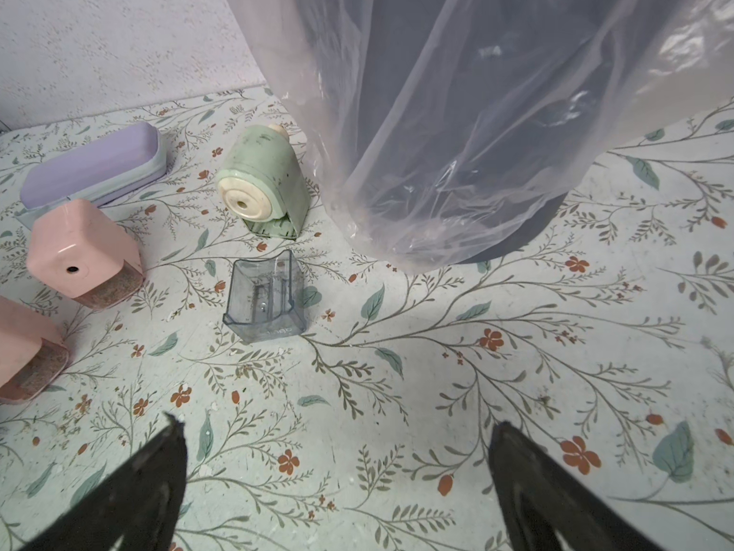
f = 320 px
> Estimate the left/right move needed to align the gripper with the green sharpener seen at 265,182. (in m) Round it. Answer in a sentence.
Taken left-right from the claw, the green sharpener seen at 265,182 is located 0.06 m left.
> In the direction the gripper is pointing, how far off is the green sharpener seen at 265,182? (in m) Round it. Answer in a sentence.
Ignoring sideways offset, the green sharpener seen at 265,182 is ahead of the fingertips along the approach axis by 0.19 m.
> how far is the green sharpener seen at 265,182 off the gripper line vertically in the hand cam
(in m) Round it. Answer in a sentence.
The TCP, moving up or down in the tool frame to center on the green sharpener seen at 265,182, needs to go 0.03 m up.
